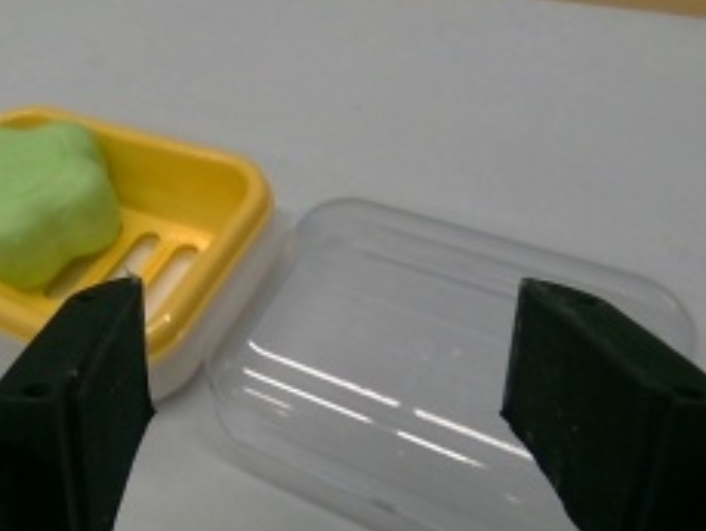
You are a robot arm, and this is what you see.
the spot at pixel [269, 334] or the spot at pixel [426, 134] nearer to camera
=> The spot at pixel [269, 334].
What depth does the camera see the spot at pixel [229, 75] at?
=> 33.3 cm.
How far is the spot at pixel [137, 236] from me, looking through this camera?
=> 25.1 cm.
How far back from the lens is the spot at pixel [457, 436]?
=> 20.2 cm.
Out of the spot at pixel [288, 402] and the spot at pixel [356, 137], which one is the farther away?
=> The spot at pixel [356, 137].
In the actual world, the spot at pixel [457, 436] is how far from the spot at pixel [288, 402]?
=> 5.3 cm.
